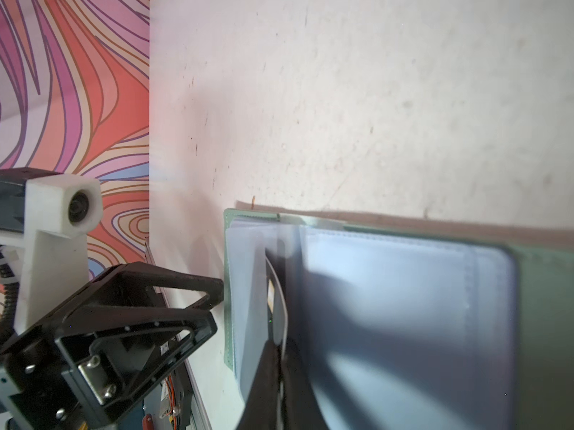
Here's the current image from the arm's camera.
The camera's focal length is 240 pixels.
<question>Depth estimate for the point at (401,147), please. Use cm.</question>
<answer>Around 7.3 cm</answer>
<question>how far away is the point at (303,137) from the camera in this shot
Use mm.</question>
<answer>Around 108 mm</answer>
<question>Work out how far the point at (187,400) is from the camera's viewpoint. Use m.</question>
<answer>Around 0.274 m</answer>
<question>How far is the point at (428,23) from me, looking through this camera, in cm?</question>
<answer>Around 6.7 cm</answer>
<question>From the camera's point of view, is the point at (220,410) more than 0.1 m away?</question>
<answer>Yep</answer>
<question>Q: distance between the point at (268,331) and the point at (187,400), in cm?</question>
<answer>Around 24.2 cm</answer>
